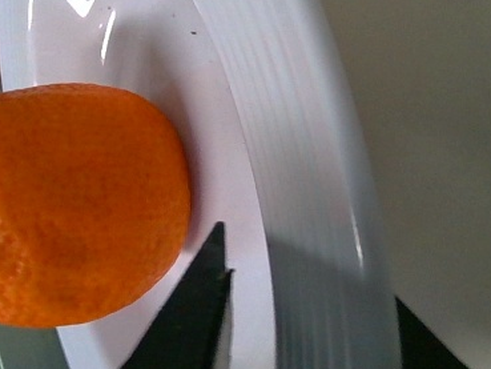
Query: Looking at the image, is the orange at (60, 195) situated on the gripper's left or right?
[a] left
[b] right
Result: a
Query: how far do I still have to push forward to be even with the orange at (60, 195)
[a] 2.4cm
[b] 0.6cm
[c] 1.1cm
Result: a
